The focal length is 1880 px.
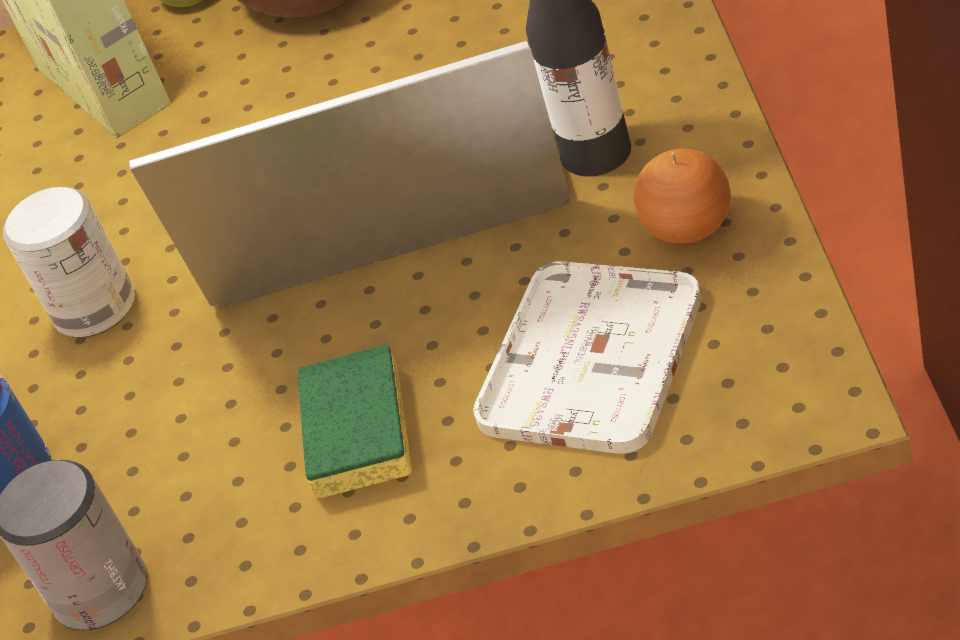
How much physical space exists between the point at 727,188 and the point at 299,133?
1.085ft

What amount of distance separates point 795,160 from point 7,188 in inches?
57.79

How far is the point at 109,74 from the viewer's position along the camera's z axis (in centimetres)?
171.4

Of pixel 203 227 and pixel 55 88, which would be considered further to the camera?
pixel 55 88

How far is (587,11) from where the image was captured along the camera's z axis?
1.46 meters

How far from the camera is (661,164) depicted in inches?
56.83

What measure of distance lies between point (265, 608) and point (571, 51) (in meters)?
0.49

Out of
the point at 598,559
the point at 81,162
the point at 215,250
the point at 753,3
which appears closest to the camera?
the point at 215,250

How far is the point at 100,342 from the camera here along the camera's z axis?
1.56m

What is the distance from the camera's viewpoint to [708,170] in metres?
1.44

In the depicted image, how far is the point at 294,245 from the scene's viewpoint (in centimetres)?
150.4

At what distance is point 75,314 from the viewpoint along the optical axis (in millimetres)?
1543

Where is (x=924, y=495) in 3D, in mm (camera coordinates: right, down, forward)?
(565, 223, 2388)

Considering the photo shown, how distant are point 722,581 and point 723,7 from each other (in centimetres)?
118.6

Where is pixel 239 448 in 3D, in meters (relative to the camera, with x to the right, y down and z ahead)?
(-0.184, 0.098, 1.437)

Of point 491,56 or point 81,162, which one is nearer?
point 491,56

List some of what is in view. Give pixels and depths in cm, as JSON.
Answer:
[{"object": "can", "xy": [71, 544], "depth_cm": 128.1}, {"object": "laptop", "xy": [359, 177], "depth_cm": 145.3}]

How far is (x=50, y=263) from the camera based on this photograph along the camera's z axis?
4.928ft
